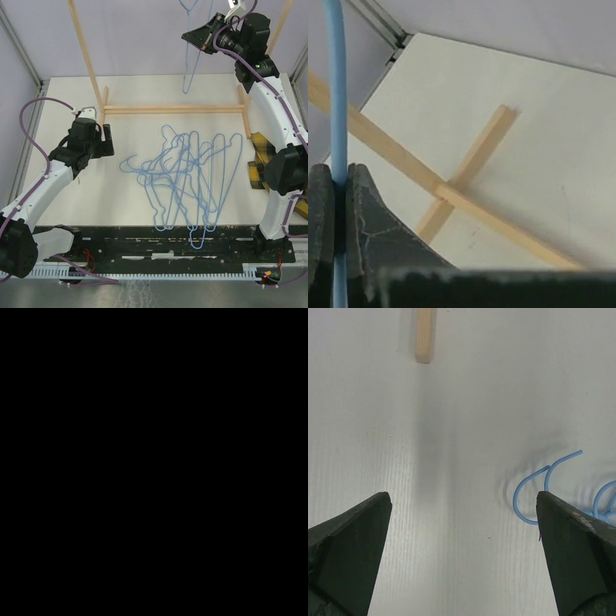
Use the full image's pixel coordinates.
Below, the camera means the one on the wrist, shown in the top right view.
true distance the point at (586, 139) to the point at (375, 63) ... 0.460 m
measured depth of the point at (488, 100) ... 0.725 m
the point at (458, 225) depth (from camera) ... 0.649 m
